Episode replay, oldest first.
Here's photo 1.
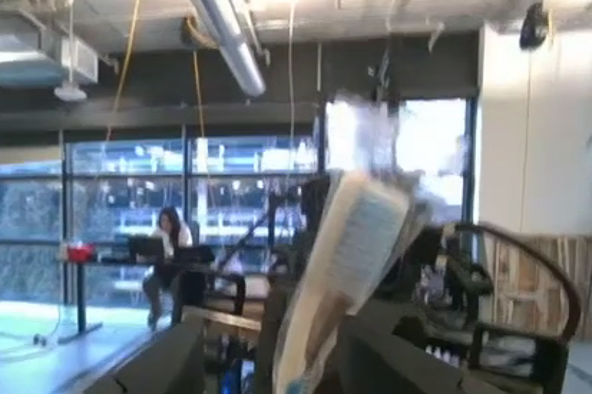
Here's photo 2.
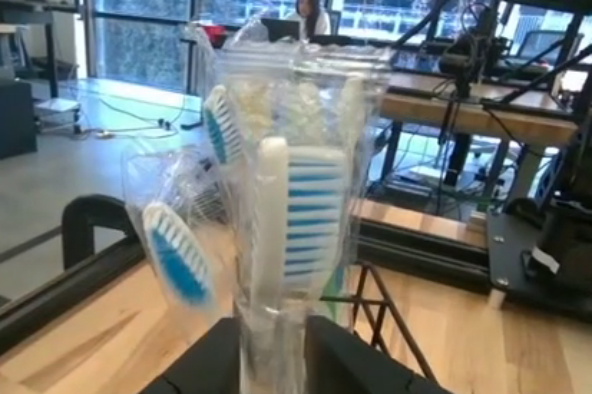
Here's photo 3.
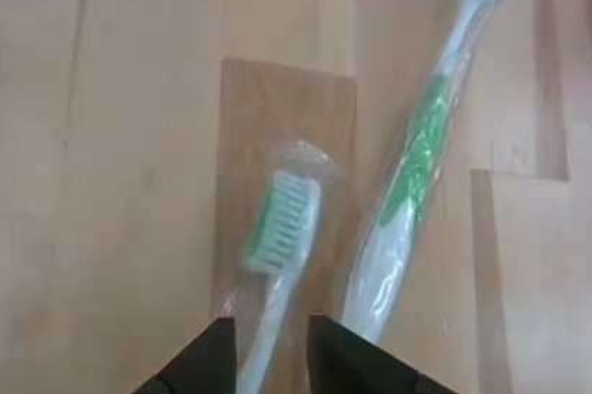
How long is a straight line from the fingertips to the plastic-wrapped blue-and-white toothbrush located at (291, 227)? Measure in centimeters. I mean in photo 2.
2.7
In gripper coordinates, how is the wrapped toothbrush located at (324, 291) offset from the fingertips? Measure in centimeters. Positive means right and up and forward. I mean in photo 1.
[1.2, 0.7, 0.9]
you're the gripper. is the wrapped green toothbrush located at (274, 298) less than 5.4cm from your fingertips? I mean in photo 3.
Yes.
